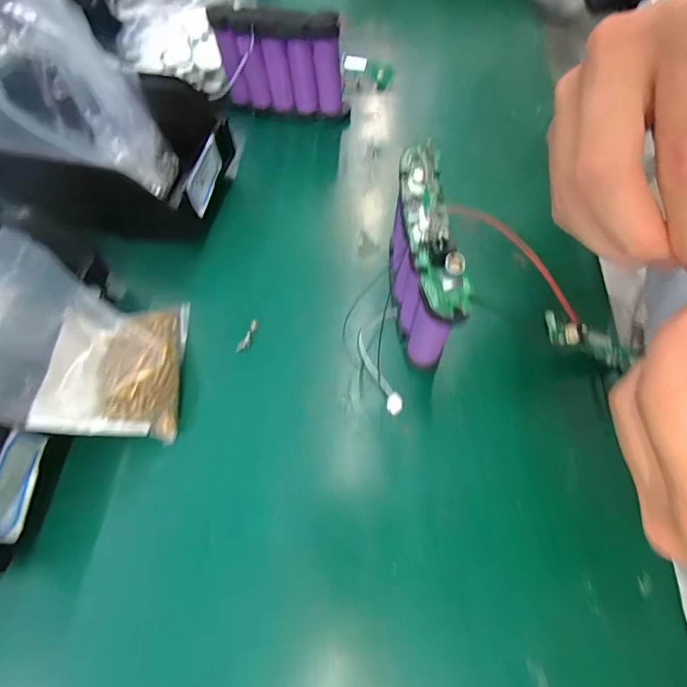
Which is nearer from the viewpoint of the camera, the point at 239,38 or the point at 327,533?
the point at 239,38

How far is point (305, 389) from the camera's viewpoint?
1.844ft

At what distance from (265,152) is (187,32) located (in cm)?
14.1

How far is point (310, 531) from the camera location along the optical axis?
51.4cm

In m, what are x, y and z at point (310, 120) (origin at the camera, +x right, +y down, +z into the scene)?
(-0.031, -0.209, 0.398)

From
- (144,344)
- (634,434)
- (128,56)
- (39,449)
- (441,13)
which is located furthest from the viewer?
(441,13)

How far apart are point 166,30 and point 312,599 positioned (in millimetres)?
608

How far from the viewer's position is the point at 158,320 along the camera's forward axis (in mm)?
294

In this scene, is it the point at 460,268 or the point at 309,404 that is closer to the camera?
the point at 460,268

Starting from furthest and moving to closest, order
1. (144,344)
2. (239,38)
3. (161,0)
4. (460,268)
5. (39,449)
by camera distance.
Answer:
1. (161,0)
2. (239,38)
3. (144,344)
4. (39,449)
5. (460,268)

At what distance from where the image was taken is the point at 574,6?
465 mm

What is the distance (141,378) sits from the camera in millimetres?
260

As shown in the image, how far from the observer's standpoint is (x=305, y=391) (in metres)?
0.56

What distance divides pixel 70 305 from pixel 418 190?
0.23m

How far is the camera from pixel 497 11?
500 mm

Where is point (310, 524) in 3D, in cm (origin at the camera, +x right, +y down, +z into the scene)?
(-4.0, 22.0, 51.8)

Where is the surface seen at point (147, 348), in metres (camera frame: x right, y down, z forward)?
(-0.126, 0.003, 0.273)

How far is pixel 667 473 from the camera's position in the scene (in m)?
0.15

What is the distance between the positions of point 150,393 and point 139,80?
0.774 feet

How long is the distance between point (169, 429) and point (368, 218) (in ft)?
1.09

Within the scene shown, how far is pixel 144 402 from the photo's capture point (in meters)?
0.26

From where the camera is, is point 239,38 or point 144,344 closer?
point 144,344

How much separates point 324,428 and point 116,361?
0.33 metres
